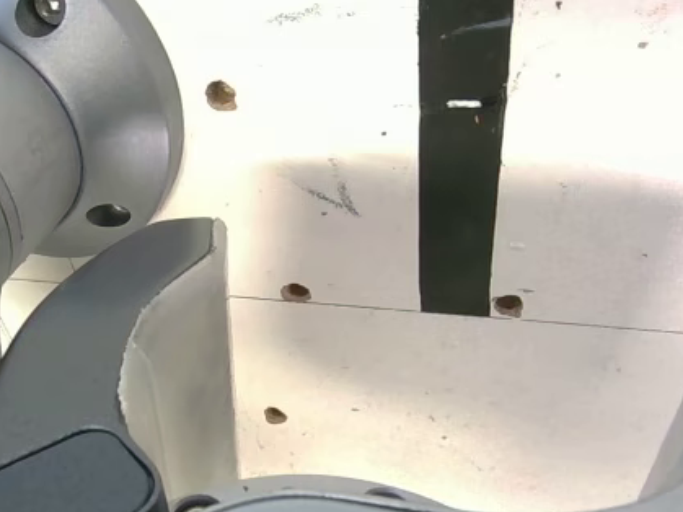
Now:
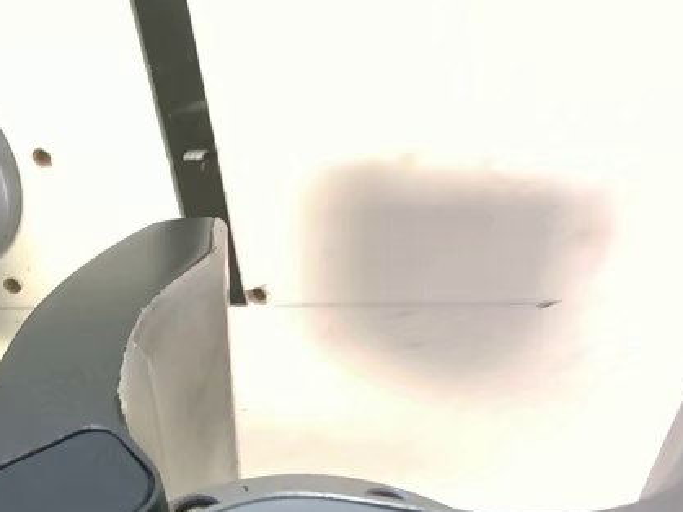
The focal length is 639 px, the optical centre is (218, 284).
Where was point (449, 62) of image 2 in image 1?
out of view
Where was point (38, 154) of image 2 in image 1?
[215, 88]
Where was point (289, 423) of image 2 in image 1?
[503, 459]
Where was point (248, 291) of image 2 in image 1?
[497, 298]
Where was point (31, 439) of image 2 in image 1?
on the gripper
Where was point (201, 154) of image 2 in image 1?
[478, 100]
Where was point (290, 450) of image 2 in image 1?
[495, 489]
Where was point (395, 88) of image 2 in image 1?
out of view
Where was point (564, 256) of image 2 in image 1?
out of view
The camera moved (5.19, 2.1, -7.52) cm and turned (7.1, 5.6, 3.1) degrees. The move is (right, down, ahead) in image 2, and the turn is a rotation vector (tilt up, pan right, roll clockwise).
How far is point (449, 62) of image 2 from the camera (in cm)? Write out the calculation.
In image 1: out of view, so can't triangulate
Estimated depth ~ 20.3 cm
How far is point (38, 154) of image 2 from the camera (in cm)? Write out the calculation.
In image 1: (215, 88)
Lens distortion: small
With the camera's turn undone = (215, 88) rotated by (-7.1, -5.6, -3.1) degrees = (145, 173)
Parallax in x = 145 - 38 = 107 px
Pixels from centre = 145 - 218 = -73 px
Depth = (focal length * move right - pixels from centre * move ahead) / parallax = (639 * 5.19 - (-73) * (-7.52)) / 107 = (3316.41 - 548.96) / 107 = 2767.45 / 107 = 25.9 cm
